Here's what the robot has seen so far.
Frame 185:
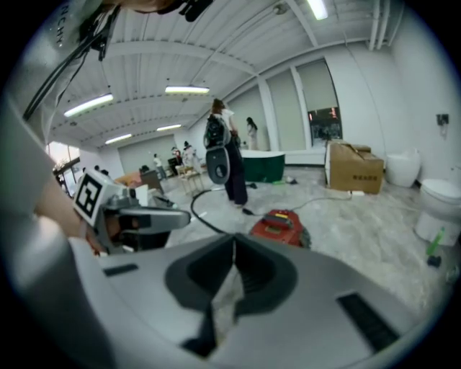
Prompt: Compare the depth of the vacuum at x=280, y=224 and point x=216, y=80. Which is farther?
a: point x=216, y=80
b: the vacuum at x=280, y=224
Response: a

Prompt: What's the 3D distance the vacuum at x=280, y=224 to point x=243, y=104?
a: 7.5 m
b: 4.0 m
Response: b

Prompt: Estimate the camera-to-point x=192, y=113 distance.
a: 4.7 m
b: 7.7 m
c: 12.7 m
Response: a

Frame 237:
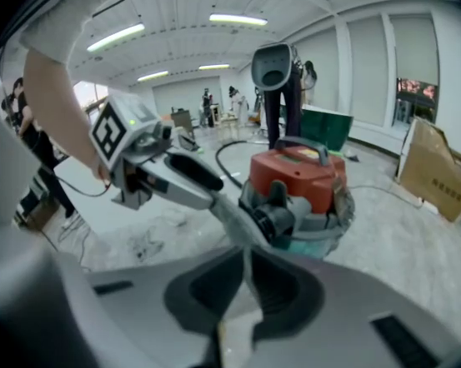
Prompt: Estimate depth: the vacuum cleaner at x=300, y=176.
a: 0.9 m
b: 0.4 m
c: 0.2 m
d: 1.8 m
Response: c

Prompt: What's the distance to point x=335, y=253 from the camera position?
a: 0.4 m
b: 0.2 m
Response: a

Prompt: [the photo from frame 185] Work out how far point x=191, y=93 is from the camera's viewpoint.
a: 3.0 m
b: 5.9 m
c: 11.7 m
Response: a

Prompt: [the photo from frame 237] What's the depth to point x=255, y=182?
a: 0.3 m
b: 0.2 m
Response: a

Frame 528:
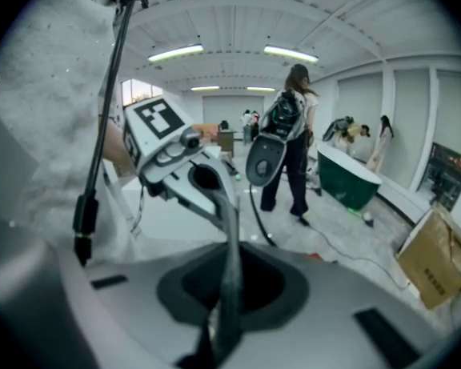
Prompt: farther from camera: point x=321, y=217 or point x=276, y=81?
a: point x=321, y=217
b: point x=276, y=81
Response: b

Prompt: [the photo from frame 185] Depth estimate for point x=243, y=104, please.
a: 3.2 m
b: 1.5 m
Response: a

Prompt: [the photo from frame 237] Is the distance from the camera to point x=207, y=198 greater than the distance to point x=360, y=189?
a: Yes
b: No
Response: b

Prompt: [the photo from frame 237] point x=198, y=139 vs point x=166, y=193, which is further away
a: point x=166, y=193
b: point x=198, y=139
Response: b

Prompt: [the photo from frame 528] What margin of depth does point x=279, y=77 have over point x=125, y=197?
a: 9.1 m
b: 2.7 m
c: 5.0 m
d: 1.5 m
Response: b

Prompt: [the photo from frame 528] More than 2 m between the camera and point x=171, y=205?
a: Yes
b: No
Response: b

